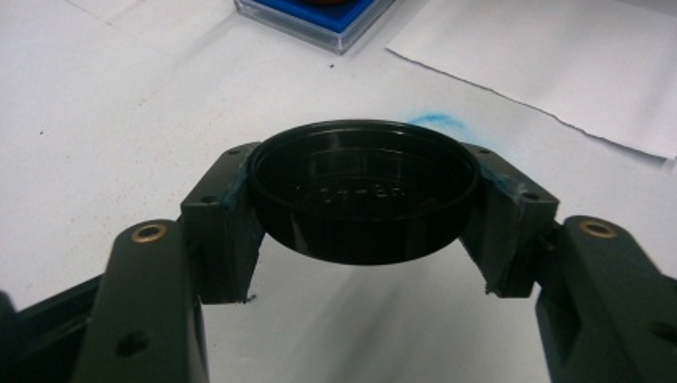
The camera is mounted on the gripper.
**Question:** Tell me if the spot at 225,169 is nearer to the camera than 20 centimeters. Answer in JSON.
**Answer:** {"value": true}

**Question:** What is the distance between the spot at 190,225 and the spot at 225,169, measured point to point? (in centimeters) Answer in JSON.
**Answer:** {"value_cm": 2.0}

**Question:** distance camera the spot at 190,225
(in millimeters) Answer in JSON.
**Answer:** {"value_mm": 75}

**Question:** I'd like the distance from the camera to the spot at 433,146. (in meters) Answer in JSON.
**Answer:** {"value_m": 0.102}

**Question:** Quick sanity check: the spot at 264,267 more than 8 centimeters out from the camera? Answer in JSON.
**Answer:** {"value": true}

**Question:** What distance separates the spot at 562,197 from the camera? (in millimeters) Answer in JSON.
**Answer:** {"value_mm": 148}

